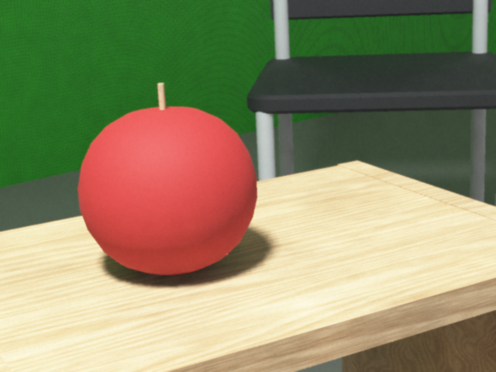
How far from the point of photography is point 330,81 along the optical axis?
5.313 feet

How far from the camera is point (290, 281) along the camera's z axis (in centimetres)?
37.5

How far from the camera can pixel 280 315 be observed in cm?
34.4

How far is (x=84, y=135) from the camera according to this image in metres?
2.961

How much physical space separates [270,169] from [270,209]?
43.12 inches

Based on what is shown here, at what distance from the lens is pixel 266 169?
1.559m

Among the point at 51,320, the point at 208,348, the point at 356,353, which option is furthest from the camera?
the point at 356,353

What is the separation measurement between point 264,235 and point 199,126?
0.081 metres

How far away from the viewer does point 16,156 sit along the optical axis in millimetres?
2834

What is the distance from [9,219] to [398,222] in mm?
2185

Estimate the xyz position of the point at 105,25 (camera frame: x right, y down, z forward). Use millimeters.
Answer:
(-435, -489, 2935)

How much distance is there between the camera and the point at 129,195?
1.162 ft

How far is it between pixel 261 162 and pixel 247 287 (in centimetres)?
119.0

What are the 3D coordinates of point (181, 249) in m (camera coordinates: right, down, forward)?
(-0.025, 0.024, 0.361)

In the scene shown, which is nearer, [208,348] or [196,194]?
[208,348]

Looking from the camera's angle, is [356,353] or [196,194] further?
[356,353]

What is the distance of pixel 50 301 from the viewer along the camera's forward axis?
0.367m

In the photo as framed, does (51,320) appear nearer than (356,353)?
Yes

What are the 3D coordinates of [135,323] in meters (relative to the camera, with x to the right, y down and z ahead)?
(-0.040, 0.049, 0.343)

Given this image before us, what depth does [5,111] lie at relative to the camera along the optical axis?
9.140 ft

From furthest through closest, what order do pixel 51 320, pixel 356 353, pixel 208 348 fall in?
pixel 356 353 → pixel 51 320 → pixel 208 348

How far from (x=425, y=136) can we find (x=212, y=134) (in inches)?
113.94

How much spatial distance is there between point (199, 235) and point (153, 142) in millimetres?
39
